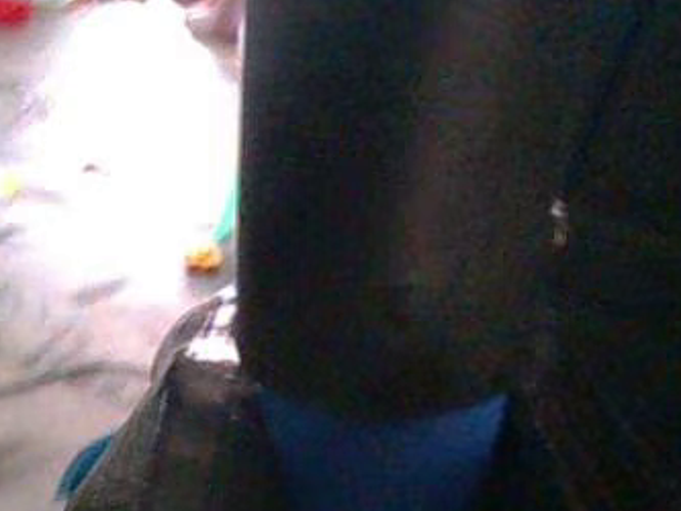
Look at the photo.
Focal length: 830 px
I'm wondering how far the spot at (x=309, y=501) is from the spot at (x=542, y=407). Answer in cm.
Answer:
My estimate is 2.1 cm.
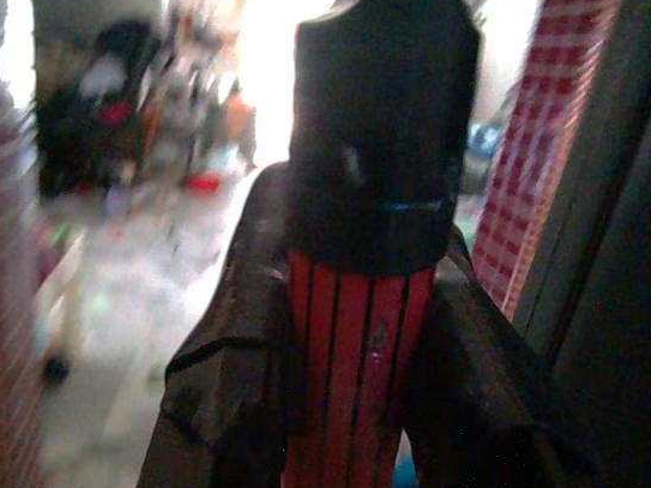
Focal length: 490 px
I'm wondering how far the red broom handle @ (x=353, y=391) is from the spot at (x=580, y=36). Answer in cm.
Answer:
My estimate is 90.6 cm.
